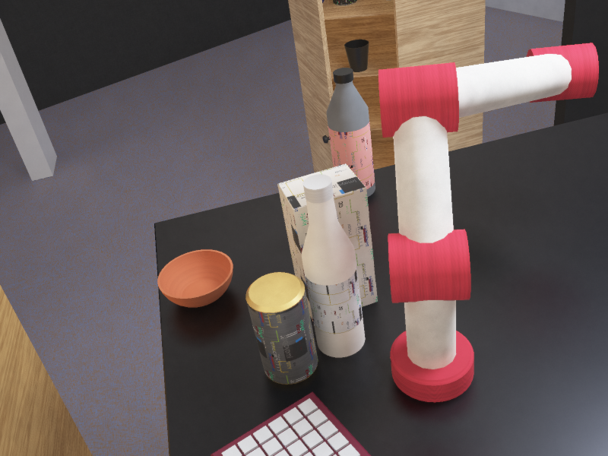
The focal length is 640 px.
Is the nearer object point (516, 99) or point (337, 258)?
point (337, 258)

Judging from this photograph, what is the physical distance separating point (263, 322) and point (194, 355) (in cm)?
16.3

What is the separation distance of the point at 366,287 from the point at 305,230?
0.13 metres

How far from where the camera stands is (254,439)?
0.68 m

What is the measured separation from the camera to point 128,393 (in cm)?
201.9

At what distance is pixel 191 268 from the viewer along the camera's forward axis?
93.2cm

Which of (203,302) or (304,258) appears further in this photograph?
(203,302)

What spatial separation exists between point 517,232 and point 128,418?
1.43 metres

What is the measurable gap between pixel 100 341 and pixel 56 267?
1.831 ft

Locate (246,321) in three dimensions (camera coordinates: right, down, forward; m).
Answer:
(-0.076, 0.123, 0.851)

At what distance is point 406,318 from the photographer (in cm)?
67.7

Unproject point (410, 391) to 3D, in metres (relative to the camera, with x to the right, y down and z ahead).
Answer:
(0.117, 0.179, 0.702)

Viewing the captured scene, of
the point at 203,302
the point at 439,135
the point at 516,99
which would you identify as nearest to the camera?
the point at 439,135

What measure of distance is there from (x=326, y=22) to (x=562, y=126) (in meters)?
1.44

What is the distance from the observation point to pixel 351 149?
997 millimetres

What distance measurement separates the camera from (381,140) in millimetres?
2661

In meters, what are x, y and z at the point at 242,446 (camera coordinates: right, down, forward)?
(-0.064, 0.228, 0.670)

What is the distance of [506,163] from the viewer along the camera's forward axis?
1077mm

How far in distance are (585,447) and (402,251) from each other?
26.6 cm

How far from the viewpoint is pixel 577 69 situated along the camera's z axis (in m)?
0.81

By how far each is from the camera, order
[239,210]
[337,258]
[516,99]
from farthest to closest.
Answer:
[239,210] → [516,99] → [337,258]

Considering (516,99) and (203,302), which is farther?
(203,302)

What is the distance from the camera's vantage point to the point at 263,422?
697 millimetres
